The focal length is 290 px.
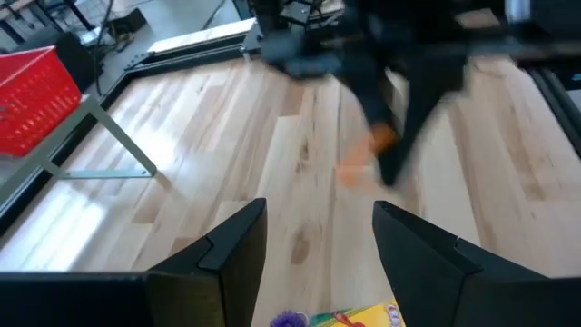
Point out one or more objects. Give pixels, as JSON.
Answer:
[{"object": "yellow packet", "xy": [353, 315]}]

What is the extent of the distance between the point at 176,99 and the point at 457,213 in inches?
20.04

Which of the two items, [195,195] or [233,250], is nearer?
[233,250]

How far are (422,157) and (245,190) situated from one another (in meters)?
0.205

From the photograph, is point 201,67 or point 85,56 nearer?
point 201,67

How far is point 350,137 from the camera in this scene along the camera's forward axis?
365 millimetres

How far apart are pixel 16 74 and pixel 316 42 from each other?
10.97 inches

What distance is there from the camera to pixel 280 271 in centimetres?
27.7

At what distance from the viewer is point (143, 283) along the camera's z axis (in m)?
0.035

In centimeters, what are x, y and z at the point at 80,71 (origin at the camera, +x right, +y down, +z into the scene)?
(-231.4, -102.8, 316.9)

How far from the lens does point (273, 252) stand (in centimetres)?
29.2

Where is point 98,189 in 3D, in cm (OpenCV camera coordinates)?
(-29.9, 3.7, 44.9)

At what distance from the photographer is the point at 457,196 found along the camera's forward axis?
275 millimetres

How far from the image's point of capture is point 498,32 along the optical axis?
149mm

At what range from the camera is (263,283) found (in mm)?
274

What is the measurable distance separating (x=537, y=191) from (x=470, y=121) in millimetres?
103

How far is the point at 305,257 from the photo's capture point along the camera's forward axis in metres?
0.279

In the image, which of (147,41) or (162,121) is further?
(147,41)
